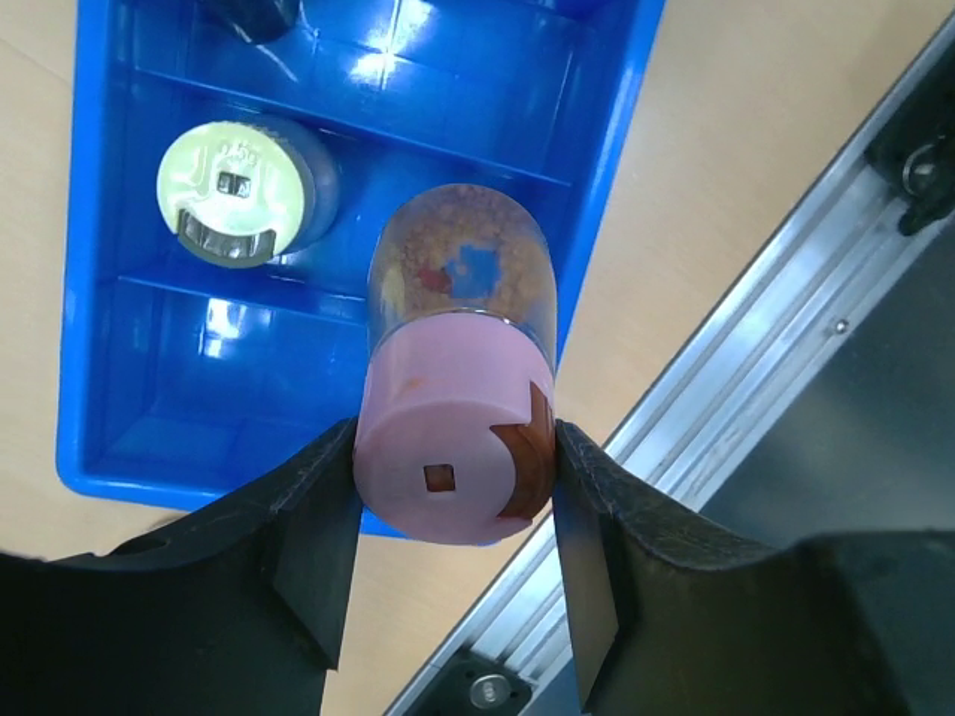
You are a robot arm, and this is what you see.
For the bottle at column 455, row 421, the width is 4.5 cm.
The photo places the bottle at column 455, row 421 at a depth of 12.1 cm.
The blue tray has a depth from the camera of 31.4 cm.
